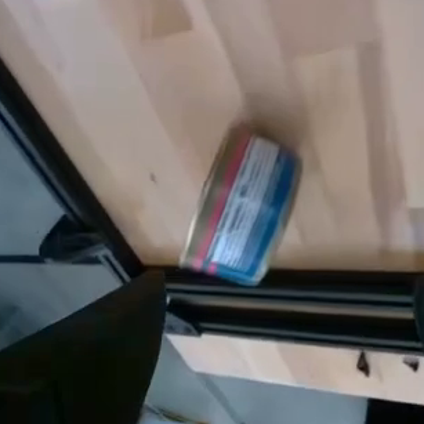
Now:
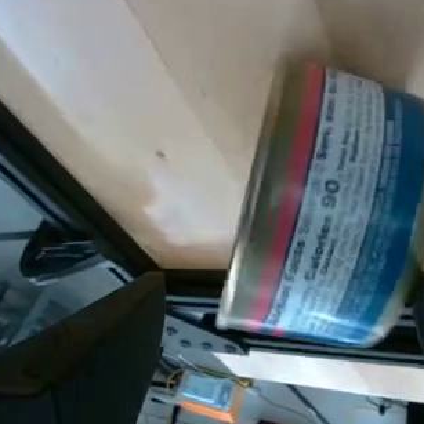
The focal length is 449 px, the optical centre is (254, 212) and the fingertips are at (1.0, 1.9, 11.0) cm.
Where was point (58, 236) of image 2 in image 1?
[72, 229]
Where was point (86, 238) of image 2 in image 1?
[93, 231]
